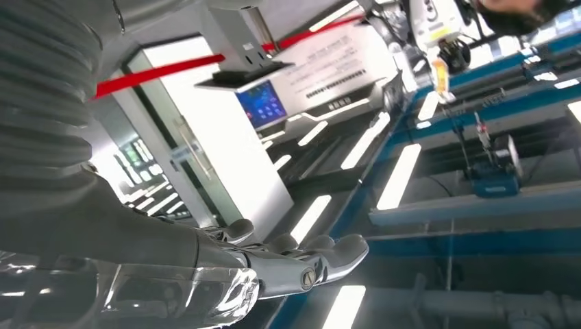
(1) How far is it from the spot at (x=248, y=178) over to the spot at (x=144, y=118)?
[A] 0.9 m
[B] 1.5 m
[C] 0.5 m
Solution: [B]
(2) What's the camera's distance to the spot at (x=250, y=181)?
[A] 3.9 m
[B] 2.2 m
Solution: [A]
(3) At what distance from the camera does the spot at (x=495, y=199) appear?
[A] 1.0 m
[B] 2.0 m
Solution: [B]
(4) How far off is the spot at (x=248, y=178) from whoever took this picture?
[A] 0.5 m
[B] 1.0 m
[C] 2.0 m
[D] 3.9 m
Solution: [D]
